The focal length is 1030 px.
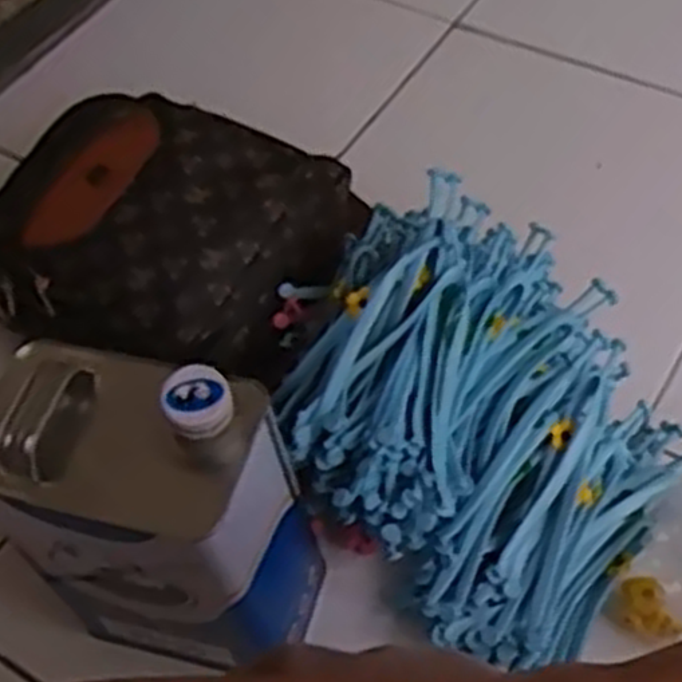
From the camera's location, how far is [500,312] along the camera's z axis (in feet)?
2.407

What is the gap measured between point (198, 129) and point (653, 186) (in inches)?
16.56

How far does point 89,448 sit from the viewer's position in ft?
2.014

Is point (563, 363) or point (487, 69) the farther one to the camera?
point (487, 69)

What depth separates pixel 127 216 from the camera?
2.593 ft

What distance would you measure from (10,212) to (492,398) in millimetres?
425

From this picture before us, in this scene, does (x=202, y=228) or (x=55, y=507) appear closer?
(x=55, y=507)

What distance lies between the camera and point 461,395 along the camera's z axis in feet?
2.394

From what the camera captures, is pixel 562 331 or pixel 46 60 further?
pixel 46 60

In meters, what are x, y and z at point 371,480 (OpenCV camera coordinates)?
(0.021, 0.095, 0.701)

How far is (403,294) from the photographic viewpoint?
713mm

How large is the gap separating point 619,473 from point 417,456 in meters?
0.156

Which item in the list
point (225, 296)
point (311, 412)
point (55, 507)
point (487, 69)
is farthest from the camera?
point (487, 69)

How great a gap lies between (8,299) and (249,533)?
1.204 ft

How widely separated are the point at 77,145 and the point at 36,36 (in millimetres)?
319

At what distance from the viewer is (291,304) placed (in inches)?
32.63

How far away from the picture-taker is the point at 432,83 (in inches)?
42.06

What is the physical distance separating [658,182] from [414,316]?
0.366 metres

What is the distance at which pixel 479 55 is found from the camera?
108.3cm

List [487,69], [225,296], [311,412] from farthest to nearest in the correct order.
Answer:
[487,69] > [225,296] > [311,412]

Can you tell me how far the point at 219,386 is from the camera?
56.8 cm

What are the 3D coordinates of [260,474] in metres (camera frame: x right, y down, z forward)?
(-0.046, 0.077, 0.593)

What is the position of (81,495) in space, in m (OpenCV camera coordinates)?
(-0.149, 0.089, 0.602)
